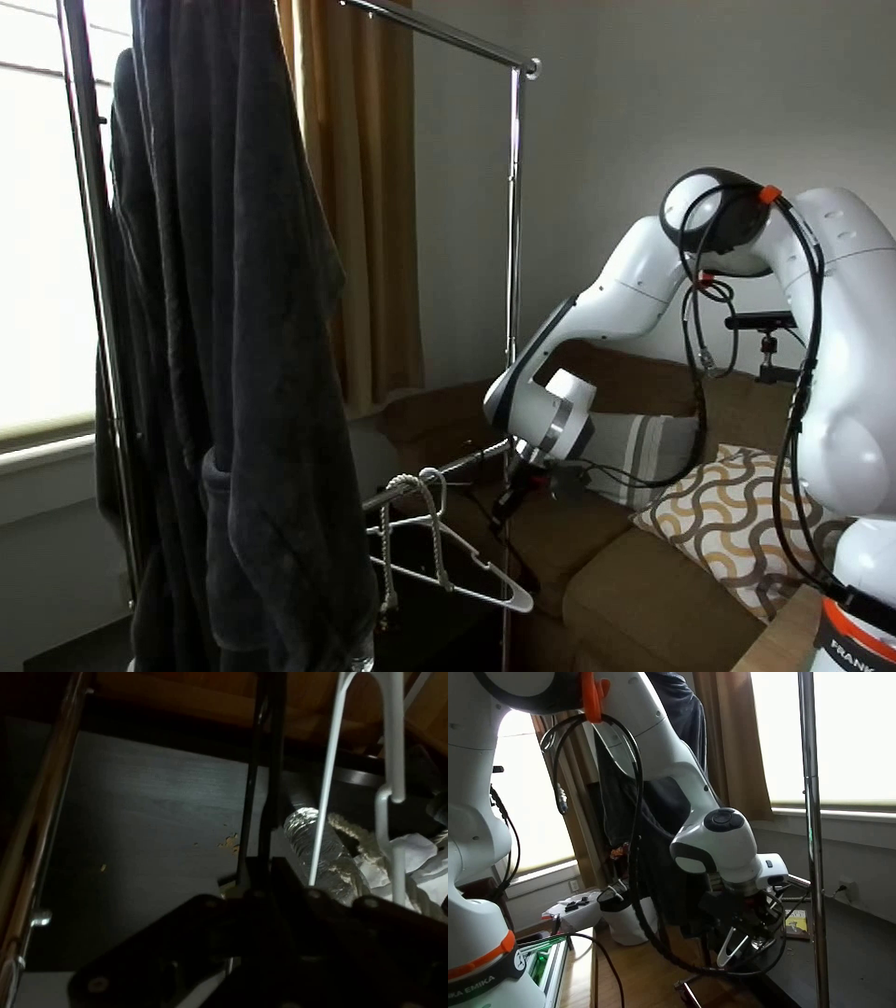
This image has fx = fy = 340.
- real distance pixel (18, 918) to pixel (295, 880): 13.4 centimetres
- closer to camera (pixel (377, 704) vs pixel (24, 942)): Pixel (24, 942)
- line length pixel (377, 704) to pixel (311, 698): 19.3 centimetres
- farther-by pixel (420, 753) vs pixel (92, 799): 19.8 centimetres
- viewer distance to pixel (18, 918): 16.3 centimetres
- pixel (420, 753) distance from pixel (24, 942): 68.1 centimetres
